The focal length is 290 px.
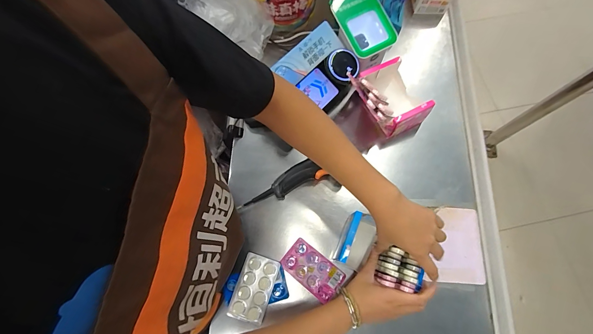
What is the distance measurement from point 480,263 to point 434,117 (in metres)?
0.308

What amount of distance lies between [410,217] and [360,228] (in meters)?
0.178

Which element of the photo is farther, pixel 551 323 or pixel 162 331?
pixel 551 323

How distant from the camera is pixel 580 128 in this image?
1478 millimetres

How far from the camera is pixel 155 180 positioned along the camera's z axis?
0.249 meters

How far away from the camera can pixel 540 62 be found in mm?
1645

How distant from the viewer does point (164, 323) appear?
0.880 ft

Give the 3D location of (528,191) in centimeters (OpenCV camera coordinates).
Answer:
(113.4, 11.7, 140.4)

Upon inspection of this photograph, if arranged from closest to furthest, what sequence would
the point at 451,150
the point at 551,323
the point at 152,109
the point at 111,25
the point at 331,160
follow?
the point at 111,25 → the point at 152,109 → the point at 331,160 → the point at 451,150 → the point at 551,323

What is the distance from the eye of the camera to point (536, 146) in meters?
1.442

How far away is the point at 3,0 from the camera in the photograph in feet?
0.553

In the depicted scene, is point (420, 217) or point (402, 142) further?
point (402, 142)

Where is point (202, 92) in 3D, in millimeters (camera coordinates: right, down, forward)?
(-111, -88, 341)

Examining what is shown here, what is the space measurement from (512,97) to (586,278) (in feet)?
3.069

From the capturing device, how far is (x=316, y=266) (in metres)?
0.526

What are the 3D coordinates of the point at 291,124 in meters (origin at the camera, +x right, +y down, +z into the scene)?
(-0.007, -0.055, 0.373)

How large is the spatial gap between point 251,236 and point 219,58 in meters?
0.360

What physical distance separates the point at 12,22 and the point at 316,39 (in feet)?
1.677

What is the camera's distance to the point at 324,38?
1.973 ft

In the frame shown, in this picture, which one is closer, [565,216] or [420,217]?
[420,217]

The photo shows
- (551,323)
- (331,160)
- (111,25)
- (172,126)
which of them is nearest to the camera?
(111,25)

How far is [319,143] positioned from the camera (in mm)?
376

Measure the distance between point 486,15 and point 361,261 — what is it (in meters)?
1.975
